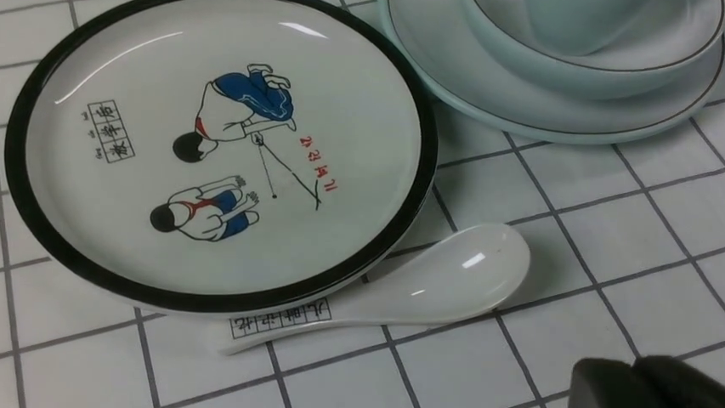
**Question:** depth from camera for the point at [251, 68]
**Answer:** 15.4 inches.

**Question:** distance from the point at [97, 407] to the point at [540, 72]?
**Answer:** 9.5 inches.

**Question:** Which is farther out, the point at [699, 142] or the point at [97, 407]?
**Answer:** The point at [699, 142].

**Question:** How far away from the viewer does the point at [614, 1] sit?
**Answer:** 14.0 inches.

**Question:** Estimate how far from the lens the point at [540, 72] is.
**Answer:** 14.2 inches.

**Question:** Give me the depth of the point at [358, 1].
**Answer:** 17.1 inches.

